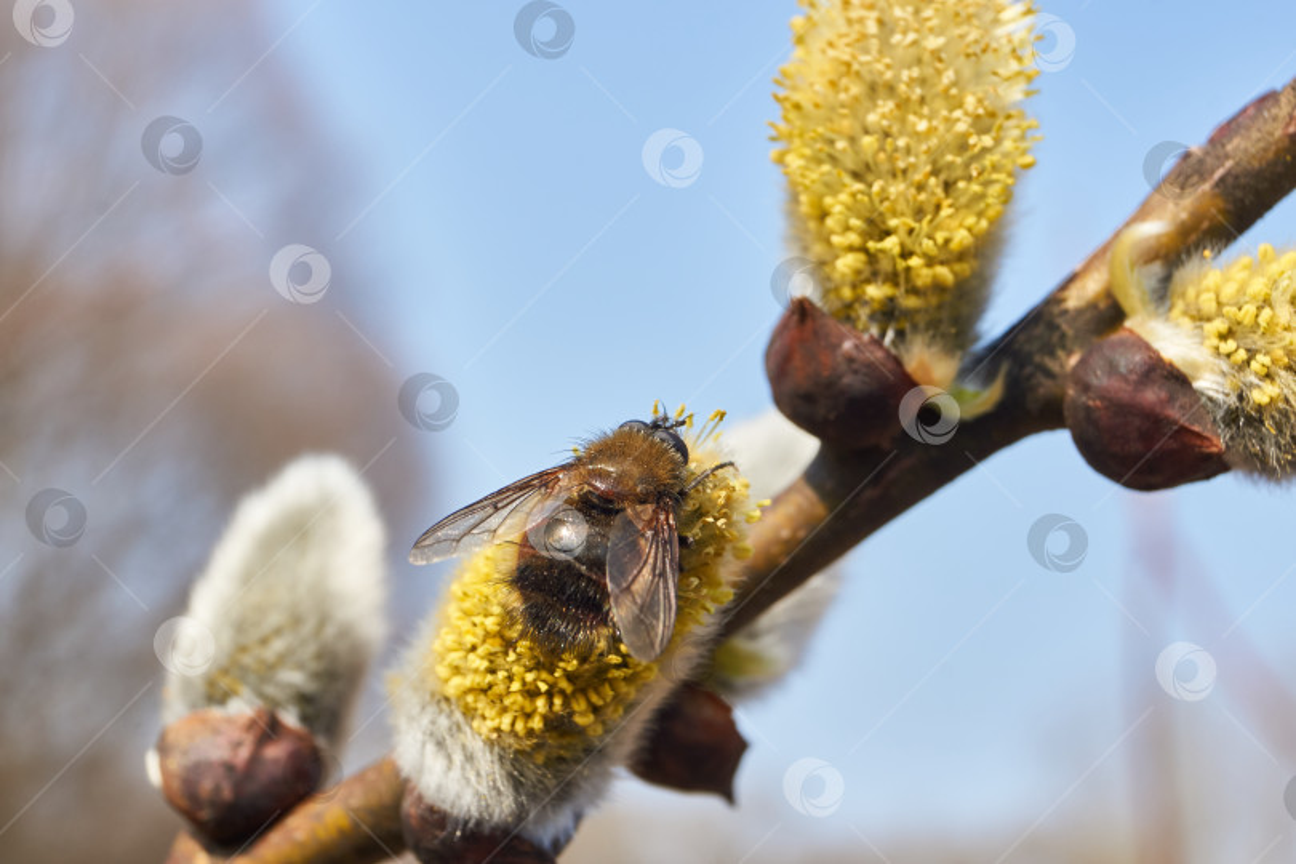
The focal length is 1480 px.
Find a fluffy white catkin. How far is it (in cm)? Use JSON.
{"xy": [287, 602], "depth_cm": 7.9}
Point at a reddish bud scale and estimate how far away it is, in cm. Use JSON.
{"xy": [236, 770], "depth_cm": 7.4}
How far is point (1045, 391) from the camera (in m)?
0.065
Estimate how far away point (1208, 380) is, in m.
0.060
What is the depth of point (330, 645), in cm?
8.0
